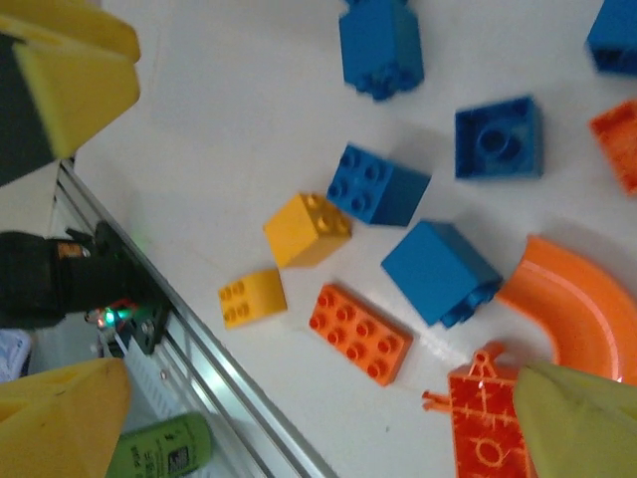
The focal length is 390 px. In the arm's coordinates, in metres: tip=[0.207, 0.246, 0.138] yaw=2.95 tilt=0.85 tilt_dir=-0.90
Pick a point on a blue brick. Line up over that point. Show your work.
Blue brick: at (443, 276)
Going straight down, the gripper lands at: (490, 319)
Offset right in the picture ≈ -0.009 m
Offset up in the picture ≈ 0.022 m
Picture right, in the arm's axes = (cos(yaw), sin(yaw)) = (cos(2.95), sin(2.95)) = (-0.982, 0.190)
Picture up, in the arm's axes = (-sin(yaw), cos(yaw)) = (-0.190, -0.982)
Move = offset right × picture right + offset up × picture up = -0.009 × (-0.982, 0.190) + 0.022 × (-0.190, -0.982) = (0.005, -0.023) m
Target = tip + move = (0.207, 0.246) + (0.005, -0.023) = (0.212, 0.223) m
Distance to move = √(0.005² + (-0.023)²) = 0.024 m
Already lined up (within 0.02 m)? 0.024 ≥ 0.02, so no
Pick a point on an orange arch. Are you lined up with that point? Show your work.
Orange arch: at (587, 314)
Going straight down, the gripper lands at: (490, 319)
Offset right in the picture ≈ 0.041 m
Offset up in the picture ≈ 0.009 m
Picture right, in the arm's axes = (cos(yaw), sin(yaw)) = (cos(2.95), sin(2.95)) = (-0.982, 0.190)
Picture up, in the arm's axes = (-sin(yaw), cos(yaw)) = (-0.190, -0.982)
Move = offset right × picture right + offset up × picture up = 0.041 × (-0.982, 0.190) + 0.009 × (-0.190, -0.982) = (-0.042, -0.001) m
Target = tip + move = (0.207, 0.246) + (-0.042, -0.001) = (0.165, 0.245) m
Distance to move = √((-0.042)² + (-0.001)²) = 0.042 m
Lined up (within 0.02 m)? 0.042 ≥ 0.02, so no
